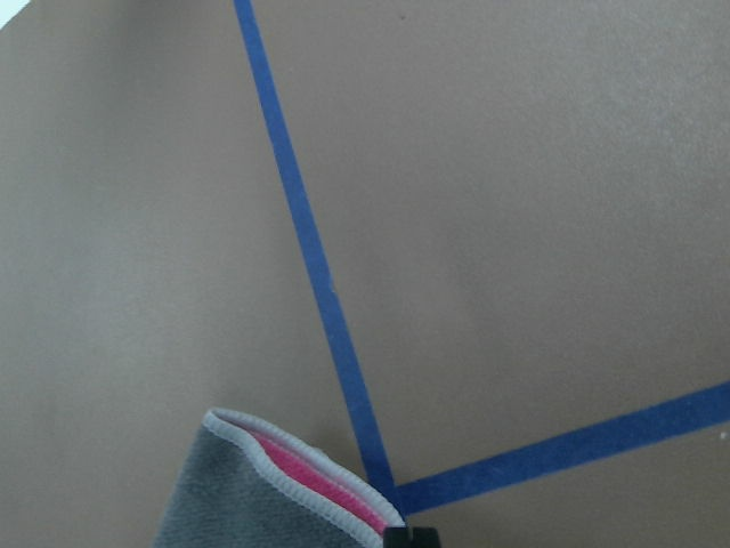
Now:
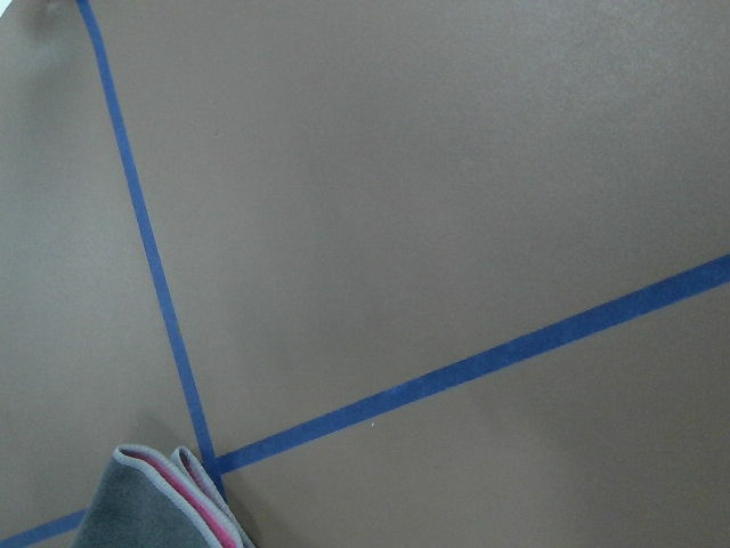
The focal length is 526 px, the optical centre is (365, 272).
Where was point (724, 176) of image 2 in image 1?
out of view
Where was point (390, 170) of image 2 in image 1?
[716, 33]
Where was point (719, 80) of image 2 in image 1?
out of view
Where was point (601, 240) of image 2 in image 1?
out of view
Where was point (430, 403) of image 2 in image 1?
out of view
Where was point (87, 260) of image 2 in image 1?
[185, 200]
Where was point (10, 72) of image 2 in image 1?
out of view
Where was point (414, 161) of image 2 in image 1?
out of view
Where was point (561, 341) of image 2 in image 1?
out of view
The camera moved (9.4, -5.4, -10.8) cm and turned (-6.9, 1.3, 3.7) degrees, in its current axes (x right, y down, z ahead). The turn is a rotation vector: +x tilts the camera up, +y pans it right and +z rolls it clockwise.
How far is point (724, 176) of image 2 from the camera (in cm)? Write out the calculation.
Same point in image 1: out of view, so can't triangulate
Depth by eye: about 20.9 cm
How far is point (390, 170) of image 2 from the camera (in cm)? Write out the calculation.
Same point in image 1: (716, 33)
Lens distortion: small
Corrected for the turn = (716, 33) rotated by (6.9, -1.3, -3.7) degrees = (703, -68)
Disparity in x = 703 - 390 = 313 px
Pixels from centre = 703 - 365 = 338 px
Depth = (focal length * move right - pixels from centre * move ahead) / disparity = (526 * 9.4 - 338 * (-10.8)) / 313 = (4944.4 - (-3650.4)) / 313 = 8594.8 / 313 = 27.5 cm
